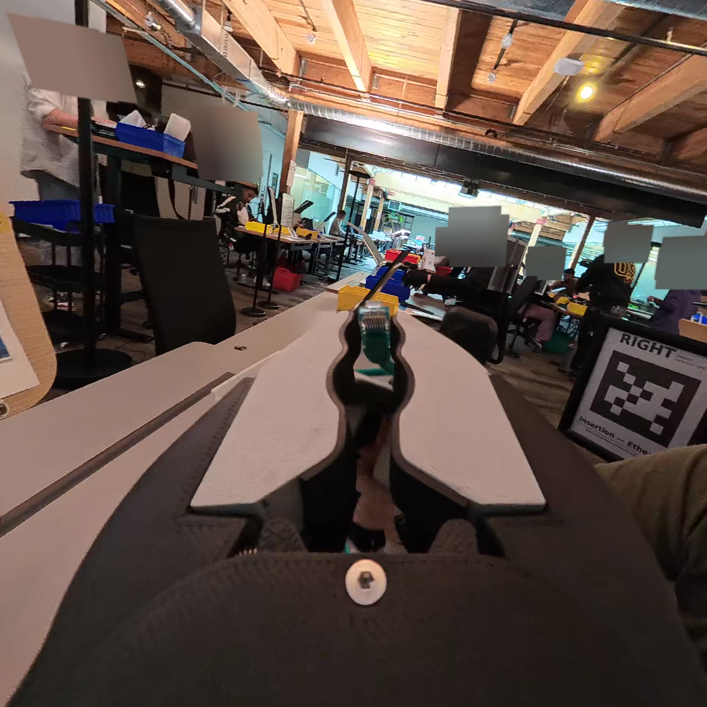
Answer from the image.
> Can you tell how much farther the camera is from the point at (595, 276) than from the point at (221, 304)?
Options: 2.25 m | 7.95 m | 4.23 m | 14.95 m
2.25 m
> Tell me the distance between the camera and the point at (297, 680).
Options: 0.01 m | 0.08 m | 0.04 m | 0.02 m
0.04 m
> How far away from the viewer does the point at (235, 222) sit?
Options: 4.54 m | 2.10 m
4.54 m
